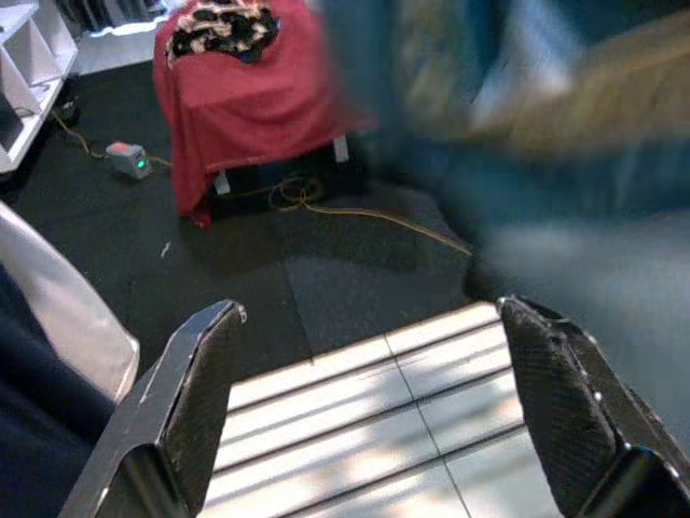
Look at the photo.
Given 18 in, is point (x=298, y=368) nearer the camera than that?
No
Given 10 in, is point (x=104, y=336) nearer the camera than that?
No
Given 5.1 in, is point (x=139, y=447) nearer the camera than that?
Yes
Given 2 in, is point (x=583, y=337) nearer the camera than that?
No
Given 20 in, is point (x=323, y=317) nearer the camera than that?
No
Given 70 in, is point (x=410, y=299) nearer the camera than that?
Yes
